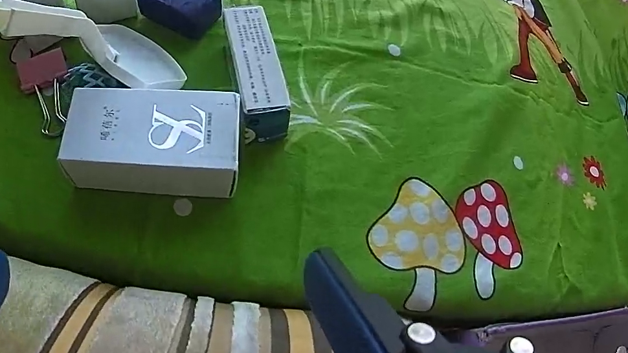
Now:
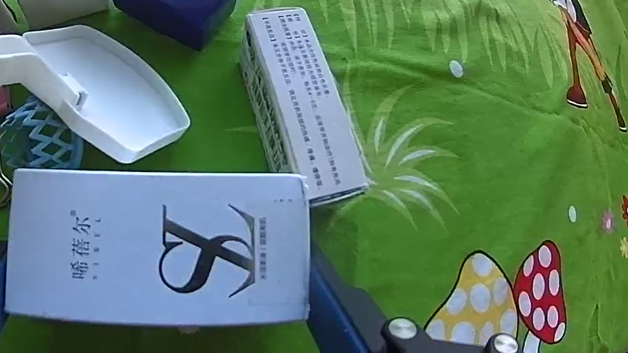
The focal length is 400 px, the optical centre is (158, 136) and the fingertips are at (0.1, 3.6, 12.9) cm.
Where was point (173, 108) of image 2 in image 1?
[175, 71]
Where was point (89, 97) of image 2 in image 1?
[121, 58]
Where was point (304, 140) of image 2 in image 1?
[249, 77]
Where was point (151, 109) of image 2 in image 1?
[161, 70]
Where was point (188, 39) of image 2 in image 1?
[189, 33]
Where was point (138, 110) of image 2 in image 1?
[153, 69]
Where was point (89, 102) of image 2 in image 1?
[121, 60]
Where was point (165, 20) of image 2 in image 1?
[174, 21]
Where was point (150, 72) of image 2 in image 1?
[162, 52]
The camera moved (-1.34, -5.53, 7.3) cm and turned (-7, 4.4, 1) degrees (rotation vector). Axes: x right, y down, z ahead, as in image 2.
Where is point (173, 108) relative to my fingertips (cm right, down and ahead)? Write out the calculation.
Same point in image 1: (175, 71)
Lens distortion: small
With the camera's turn undone = (175, 71) rotated by (7, -4.4, -1) degrees = (143, 20)
Parallax in y = 20 - 108 = -88 px
Pixels from centre = 20 - 136 = -116 px
Depth = (focal length * move down - pixels from centre * move ahead) / parallax = (400 * (-5.53) - (-116) * 7.3) / (-88) = (-2212 - (-846.8)) / (-88) = -1365.2 / (-88) = 15.5 cm
Right of the camera = (x - centre x) * depth / focal length = (173 - 158) * 15.5 / 400 = 0.6 cm
Down from the camera = (y - centre y) * depth / focal length = (108 - 136) * 15.5 / 400 = -1.1 cm
From the fingertips = (right, down, depth) - fingertips = (0.6, -1.1, 15.5) - (0.1, 3.6, 12.9) = (0.5, -4.7, 2.6) cm
Between the fingers? no
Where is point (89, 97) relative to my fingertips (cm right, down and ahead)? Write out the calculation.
Same point in image 1: (121, 58)
Lens distortion: small
With the camera's turn undone = (121, 58) rotated by (7, -4.4, -1) degrees = (86, 6)
Parallax in y = 6 - 97 = -91 px
Pixels from centre = 6 - 136 = -130 px
Depth = (focal length * move down - pixels from centre * move ahead) / parallax = (400 * (-5.53) - (-130) * 7.3) / (-91) = (-2212 - (-949)) / (-91) = -1263 / (-91) = 13.9 cm
Right of the camera = (x - centre x) * depth / focal length = (89 - 158) * 13.9 / 400 = -2.4 cm
Down from the camera = (y - centre y) * depth / focal length = (97 - 136) * 13.9 / 400 = -1.4 cm
From the fingertips = (right, down, depth) - fingertips = (-2.4, -1.4, 13.9) - (0.1, 3.6, 12.9) = (-2.5, -5.0, 1.0) cm
Between the fingers? no
